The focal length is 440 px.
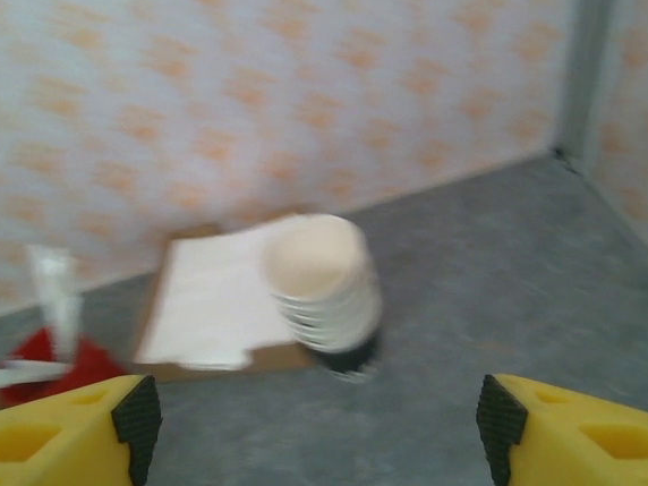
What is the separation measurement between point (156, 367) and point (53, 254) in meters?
0.17

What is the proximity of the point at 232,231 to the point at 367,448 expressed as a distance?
1.245ft

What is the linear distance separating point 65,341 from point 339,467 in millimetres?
303

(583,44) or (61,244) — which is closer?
(583,44)

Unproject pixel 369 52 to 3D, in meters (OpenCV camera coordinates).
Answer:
(0.055, -0.230, 0.527)

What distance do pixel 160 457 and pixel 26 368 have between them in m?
0.18

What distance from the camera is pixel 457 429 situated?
43.4 centimetres

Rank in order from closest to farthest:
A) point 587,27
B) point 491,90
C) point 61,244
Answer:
point 587,27
point 491,90
point 61,244

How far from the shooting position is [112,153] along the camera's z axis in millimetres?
566

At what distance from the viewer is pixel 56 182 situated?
0.58 m

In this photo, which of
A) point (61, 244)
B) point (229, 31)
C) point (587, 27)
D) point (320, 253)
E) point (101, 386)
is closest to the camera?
point (101, 386)

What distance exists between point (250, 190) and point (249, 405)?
29.5 cm

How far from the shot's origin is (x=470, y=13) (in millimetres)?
511

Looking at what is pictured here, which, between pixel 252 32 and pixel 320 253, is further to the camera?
pixel 252 32

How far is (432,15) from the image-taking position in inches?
19.93

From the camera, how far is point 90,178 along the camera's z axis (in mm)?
586

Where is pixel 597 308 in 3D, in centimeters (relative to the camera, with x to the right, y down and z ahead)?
(29.2, 7.0, 47.6)

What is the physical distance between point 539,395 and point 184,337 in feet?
1.66

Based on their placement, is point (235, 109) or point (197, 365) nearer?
point (197, 365)

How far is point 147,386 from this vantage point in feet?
0.30

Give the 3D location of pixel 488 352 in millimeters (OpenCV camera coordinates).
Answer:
(175, 116, 475)

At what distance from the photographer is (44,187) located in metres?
0.58

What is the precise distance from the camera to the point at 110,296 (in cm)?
67.6
